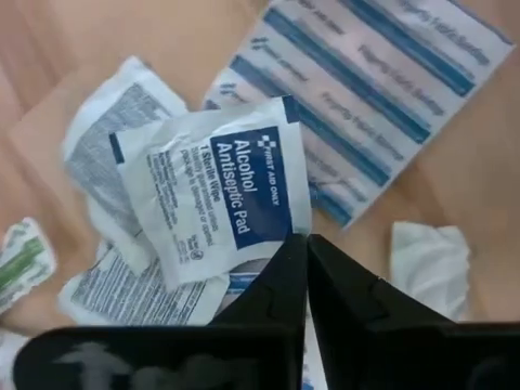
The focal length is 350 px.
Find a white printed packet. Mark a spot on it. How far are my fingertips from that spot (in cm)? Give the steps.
Where the fingertips would meet: at (313, 254), depth ≈ 10.9 cm
White printed packet: at (212, 164), depth ≈ 10.7 cm
Ahead = object depth − fingertip depth = 10.7 − 10.9 = -0.2 cm
Right of the fingertips ≈ -3.1 cm
Down from the fingertips ≈ -2.8 cm
Straight-line distance = √(ahead² + right² + down²) = √((-0.2)² + (-3.1)² + (-2.8)²) = 4.2 cm
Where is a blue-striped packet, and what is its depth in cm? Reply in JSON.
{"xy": [381, 63], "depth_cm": 9.6}
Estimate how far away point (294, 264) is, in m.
0.082
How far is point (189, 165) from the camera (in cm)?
10.8
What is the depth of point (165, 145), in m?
0.108
